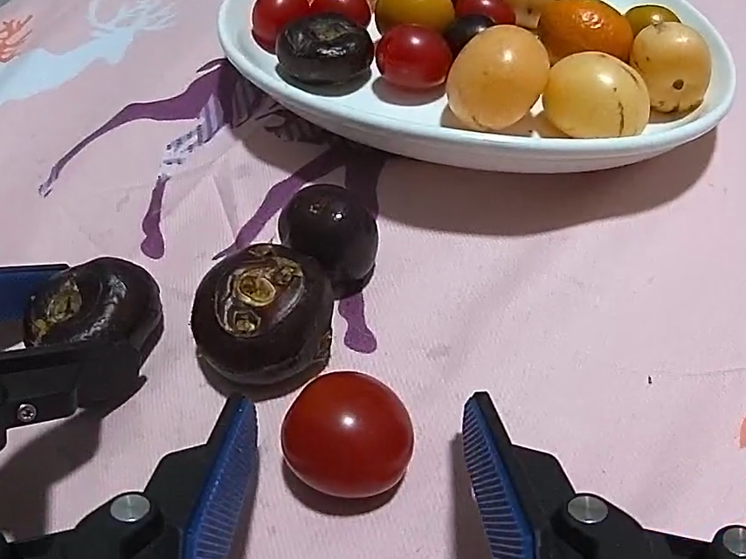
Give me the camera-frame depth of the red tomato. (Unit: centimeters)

11.3 cm

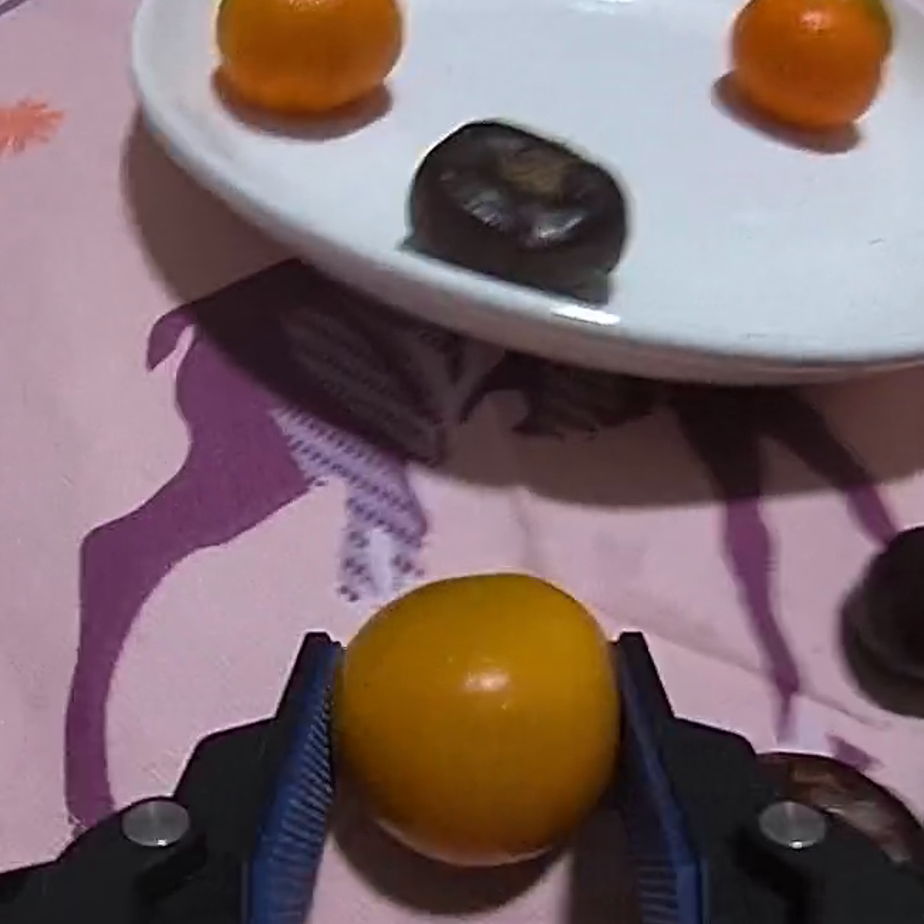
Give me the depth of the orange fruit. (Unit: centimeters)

9.8 cm

